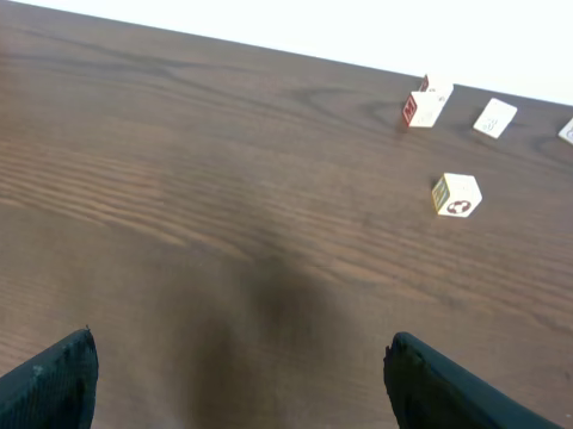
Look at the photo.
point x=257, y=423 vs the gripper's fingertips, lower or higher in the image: lower
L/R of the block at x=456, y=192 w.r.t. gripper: right
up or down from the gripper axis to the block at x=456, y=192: down
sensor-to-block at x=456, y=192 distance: 36.4 centimeters
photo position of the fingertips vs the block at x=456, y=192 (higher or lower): lower
